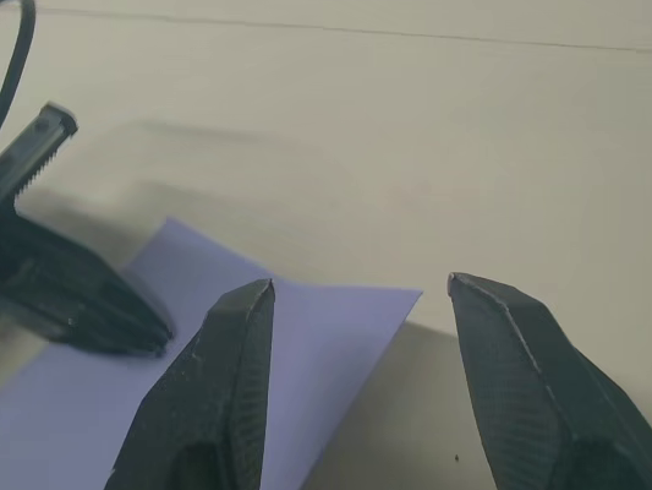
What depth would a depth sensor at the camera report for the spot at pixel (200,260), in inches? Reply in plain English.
Along the camera's viewing axis, the spot at pixel (200,260) is 7.3 inches out.
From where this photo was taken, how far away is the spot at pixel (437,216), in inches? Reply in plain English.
The spot at pixel (437,216) is at a depth of 6.8 inches.
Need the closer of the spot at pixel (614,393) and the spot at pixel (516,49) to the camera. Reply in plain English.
Looking at the spot at pixel (614,393) and the spot at pixel (516,49), what sits nearer the lens is the spot at pixel (614,393).
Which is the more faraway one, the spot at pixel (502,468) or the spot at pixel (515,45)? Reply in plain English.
Comparing the spot at pixel (515,45) and the spot at pixel (502,468), the more distant object is the spot at pixel (515,45).
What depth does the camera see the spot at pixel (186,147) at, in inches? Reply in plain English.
From where the picture was taken, the spot at pixel (186,147) is about 9.1 inches away.
